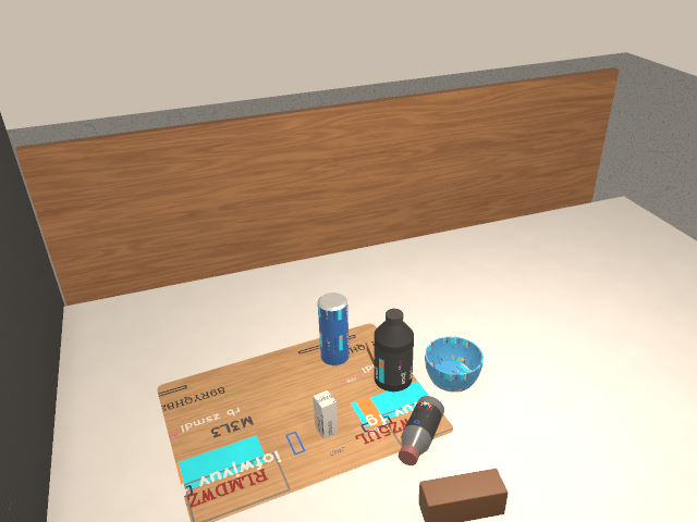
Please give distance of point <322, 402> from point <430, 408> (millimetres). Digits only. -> 173
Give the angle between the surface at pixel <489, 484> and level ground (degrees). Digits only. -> 0
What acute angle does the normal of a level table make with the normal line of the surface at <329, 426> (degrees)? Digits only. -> 90
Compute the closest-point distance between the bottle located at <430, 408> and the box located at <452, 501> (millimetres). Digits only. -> 54
